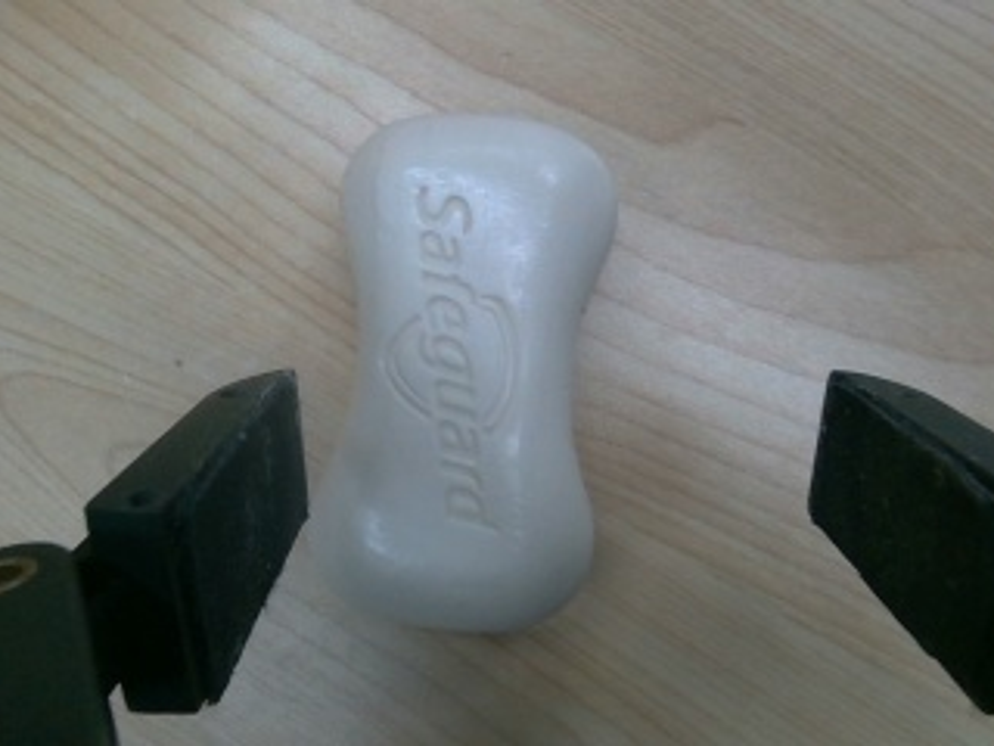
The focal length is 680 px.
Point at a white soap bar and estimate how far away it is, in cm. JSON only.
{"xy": [455, 520], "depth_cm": 11.3}
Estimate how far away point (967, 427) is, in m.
0.076
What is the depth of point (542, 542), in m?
0.116
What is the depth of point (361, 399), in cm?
11.8
